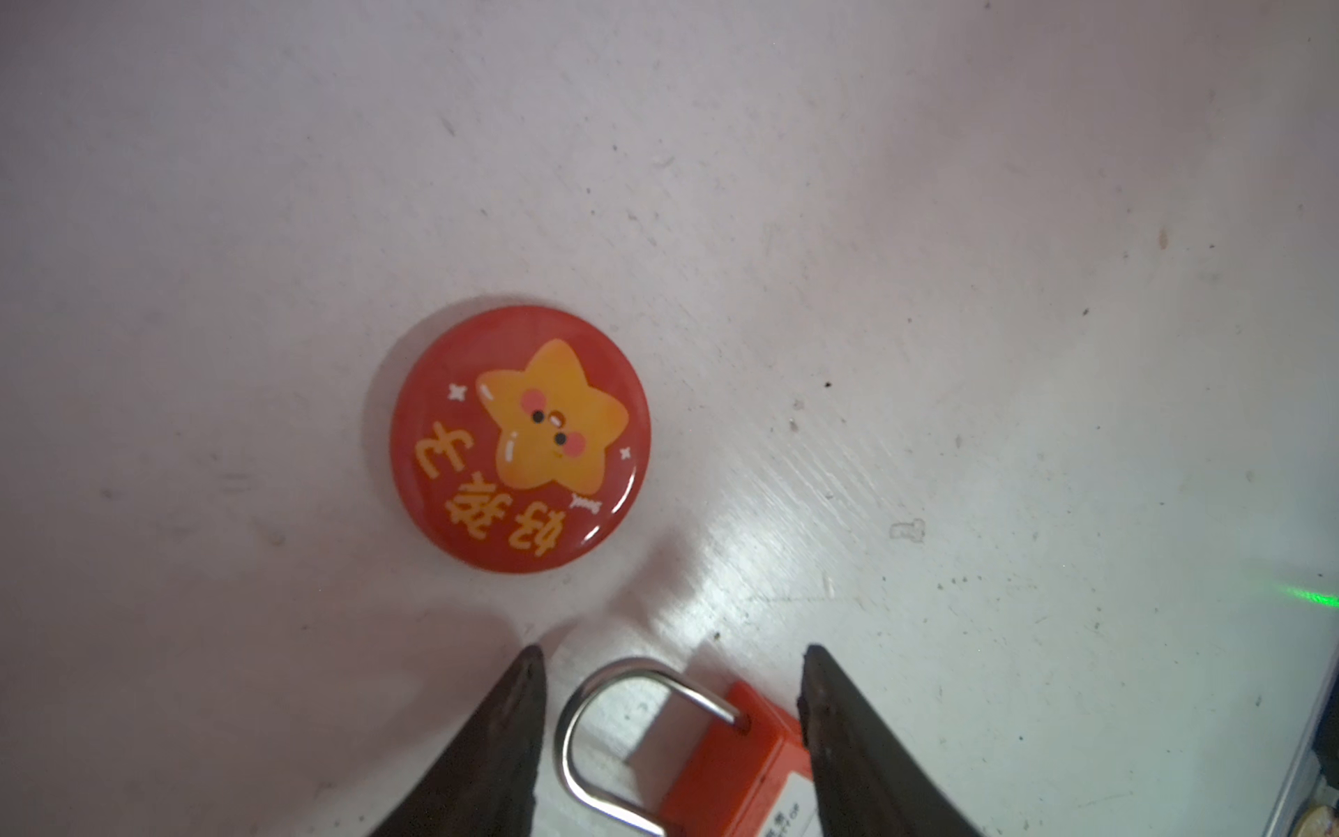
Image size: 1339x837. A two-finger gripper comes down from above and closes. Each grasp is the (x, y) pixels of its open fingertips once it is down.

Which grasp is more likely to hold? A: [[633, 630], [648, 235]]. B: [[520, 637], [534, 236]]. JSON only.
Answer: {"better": "B", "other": "slips"}

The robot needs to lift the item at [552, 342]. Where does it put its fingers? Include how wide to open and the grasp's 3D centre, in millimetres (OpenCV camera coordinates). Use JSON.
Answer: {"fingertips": [[531, 223], [531, 647]], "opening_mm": 82, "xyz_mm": [-29, 6, 96]}

